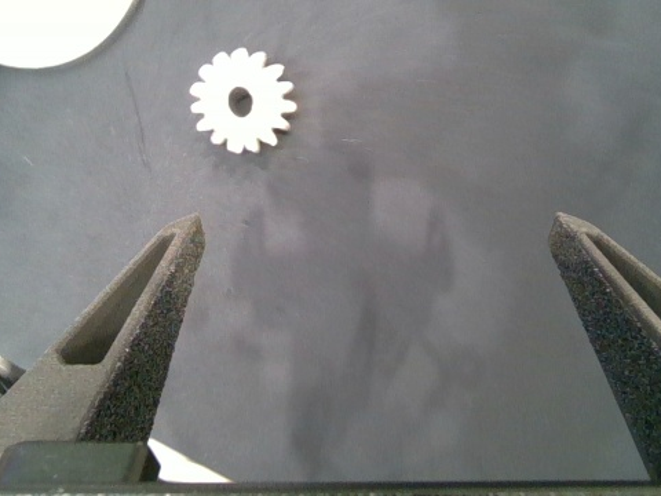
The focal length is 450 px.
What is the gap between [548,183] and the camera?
0.858 ft

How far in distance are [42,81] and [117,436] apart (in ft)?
0.82

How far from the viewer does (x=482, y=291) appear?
27.4 cm

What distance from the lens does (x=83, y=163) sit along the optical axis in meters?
0.26

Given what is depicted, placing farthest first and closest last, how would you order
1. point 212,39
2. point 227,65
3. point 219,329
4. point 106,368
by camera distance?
point 219,329 → point 212,39 → point 227,65 → point 106,368

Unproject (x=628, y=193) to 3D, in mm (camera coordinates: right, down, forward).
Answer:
(177, -32, 262)

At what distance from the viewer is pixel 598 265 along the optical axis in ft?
0.33

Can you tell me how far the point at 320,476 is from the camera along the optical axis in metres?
0.30

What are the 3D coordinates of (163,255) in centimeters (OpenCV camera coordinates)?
(-3.9, 0.2, 10.5)

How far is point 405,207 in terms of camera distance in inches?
10.43

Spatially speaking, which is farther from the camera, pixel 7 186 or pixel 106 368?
pixel 7 186

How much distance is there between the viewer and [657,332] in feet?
0.26

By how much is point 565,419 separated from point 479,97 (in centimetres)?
21.3

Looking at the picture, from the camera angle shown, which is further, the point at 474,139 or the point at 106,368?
the point at 474,139

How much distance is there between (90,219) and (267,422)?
16.7 cm

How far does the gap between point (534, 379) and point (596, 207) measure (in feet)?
0.38

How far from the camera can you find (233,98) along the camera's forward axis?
23.9 centimetres

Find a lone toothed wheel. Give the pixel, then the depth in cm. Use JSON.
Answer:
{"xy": [243, 101], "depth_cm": 25.0}
